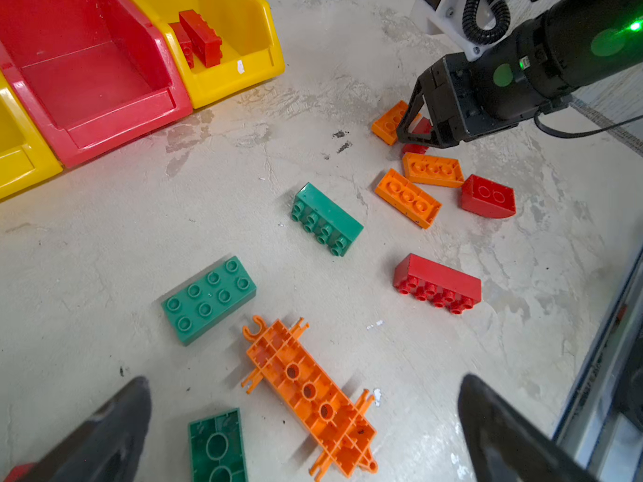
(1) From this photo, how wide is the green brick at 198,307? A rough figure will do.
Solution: About 0.03 meters.
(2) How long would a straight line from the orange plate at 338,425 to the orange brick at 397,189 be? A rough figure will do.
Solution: About 0.21 meters.
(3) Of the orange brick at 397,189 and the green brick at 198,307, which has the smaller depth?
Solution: The green brick.
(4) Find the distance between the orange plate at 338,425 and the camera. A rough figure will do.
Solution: About 0.21 meters.
